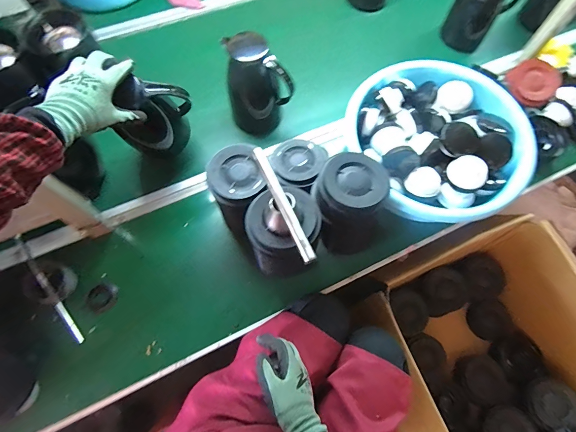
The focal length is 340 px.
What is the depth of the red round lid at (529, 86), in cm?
88.7
